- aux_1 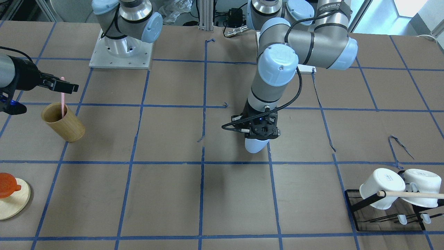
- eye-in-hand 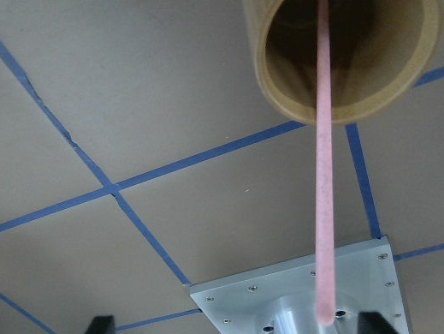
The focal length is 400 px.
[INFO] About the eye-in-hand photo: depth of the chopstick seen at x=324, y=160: 17.9cm.
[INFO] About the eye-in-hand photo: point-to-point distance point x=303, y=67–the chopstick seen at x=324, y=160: 8.8cm.
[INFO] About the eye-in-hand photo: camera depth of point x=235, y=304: 52.6cm.
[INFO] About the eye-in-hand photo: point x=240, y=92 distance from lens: 33.7cm.
